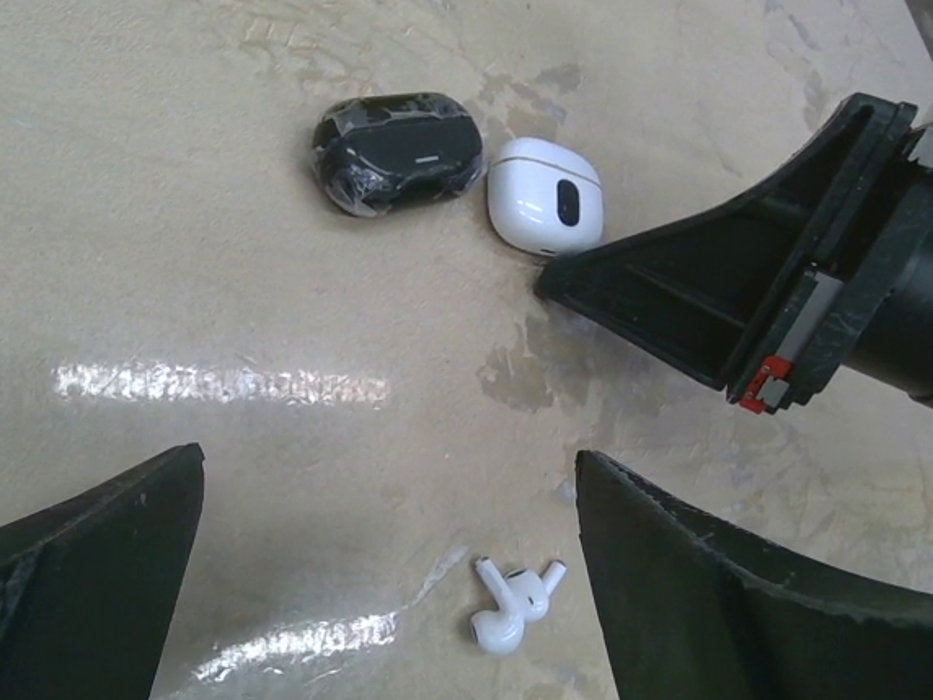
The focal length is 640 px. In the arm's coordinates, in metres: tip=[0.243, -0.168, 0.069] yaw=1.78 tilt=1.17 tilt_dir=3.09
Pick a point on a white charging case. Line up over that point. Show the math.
White charging case: pixel (543, 190)
Going straight down, the gripper lands at: (296, 481)
Offset right in the image ≈ 0.083 m
Offset up in the image ≈ 0.110 m
Image right, in the arm's axes = (cos(yaw), sin(yaw)) = (cos(1.78), sin(1.78)) = (-0.208, 0.978)
Image up, in the arm's axes = (-sin(yaw), cos(yaw)) = (-0.978, -0.208)
Move = offset right × image right + offset up × image up = 0.083 × (-0.208, 0.978) + 0.110 × (-0.978, -0.208) = (-0.125, 0.058) m
New position = tip + move = (0.243, -0.168) + (-0.125, 0.058) = (0.118, -0.110) m
Distance to move = √((-0.125)² + 0.058²) = 0.138 m
Lined up before the move (within 0.02 m)? 0.138 ≥ 0.02, so no
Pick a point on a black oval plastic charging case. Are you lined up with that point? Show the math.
Black oval plastic charging case: pixel (387, 152)
Going straight down, the gripper lands at: (296, 481)
Offset right in the image ≈ 0.015 m
Offset up in the image ≈ 0.103 m
Image right, in the arm's axes = (cos(yaw), sin(yaw)) = (cos(1.78), sin(1.78)) = (-0.208, 0.978)
Image up, in the arm's axes = (-sin(yaw), cos(yaw)) = (-0.978, -0.208)
Move = offset right × image right + offset up × image up = 0.015 × (-0.208, 0.978) + 0.103 × (-0.978, -0.208) = (-0.104, -0.007) m
New position = tip + move = (0.243, -0.168) + (-0.104, -0.007) = (0.139, -0.175) m
Distance to move = √((-0.104)² + (-0.007)²) = 0.104 m
Lined up (within 0.02 m)? 0.104 ≥ 0.02, so no
